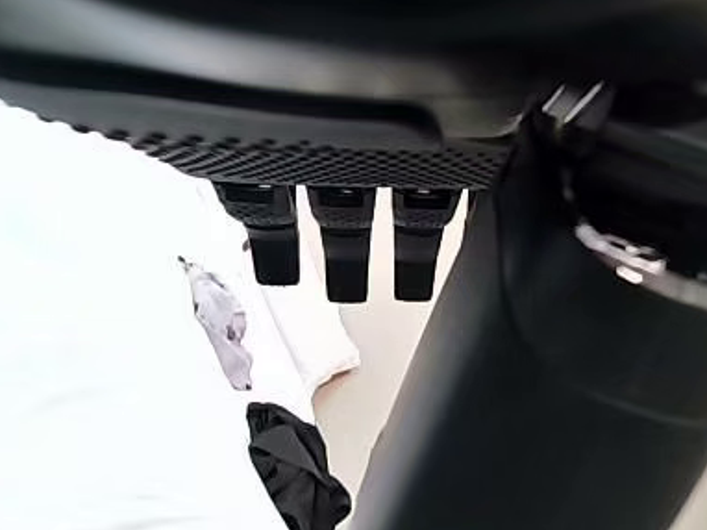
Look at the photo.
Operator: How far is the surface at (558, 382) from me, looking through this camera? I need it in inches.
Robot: 2.5
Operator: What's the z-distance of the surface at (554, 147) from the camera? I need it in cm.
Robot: 6.2
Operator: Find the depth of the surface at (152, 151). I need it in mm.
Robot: 82
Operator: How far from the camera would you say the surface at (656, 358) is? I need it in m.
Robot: 0.059
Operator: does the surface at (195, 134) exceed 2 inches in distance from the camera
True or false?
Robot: True
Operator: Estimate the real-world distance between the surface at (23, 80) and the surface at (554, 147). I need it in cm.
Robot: 6.0
